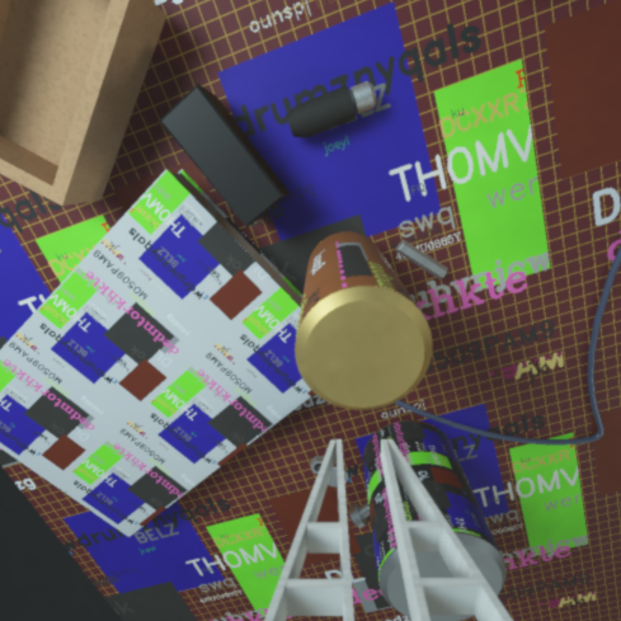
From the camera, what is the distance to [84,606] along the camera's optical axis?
5.119 ft

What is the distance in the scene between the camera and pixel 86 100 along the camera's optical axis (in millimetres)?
205

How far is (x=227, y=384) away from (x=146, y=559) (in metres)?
0.233

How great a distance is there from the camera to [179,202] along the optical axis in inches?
9.21

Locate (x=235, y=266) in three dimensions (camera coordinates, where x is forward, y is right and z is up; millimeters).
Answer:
(246, -47, 28)

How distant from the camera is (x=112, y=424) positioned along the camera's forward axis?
0.954 ft

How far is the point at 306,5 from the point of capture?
22.0cm

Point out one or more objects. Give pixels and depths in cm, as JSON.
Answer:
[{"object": "book", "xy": [147, 360], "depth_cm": 27.1}, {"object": "coin", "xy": [334, 479], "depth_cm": 33.4}, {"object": "can", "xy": [358, 327], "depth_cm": 14.2}, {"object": "block", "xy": [224, 154], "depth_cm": 21.3}, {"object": "nut", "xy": [316, 461], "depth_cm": 32.2}, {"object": "plug", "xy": [330, 109], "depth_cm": 22.1}]

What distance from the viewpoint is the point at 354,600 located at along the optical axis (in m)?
0.388

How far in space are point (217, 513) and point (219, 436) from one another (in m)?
0.111

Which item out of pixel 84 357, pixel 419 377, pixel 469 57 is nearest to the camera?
pixel 419 377

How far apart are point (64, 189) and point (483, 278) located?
10.48 inches

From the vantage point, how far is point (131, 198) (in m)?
0.261

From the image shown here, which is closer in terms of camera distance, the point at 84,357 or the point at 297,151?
the point at 297,151

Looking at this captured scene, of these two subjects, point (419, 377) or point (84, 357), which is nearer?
point (419, 377)

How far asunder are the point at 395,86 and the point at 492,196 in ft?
0.301

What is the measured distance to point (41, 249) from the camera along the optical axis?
0.275 metres

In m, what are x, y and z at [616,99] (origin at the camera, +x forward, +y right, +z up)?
(0.230, 0.185, 0.127)
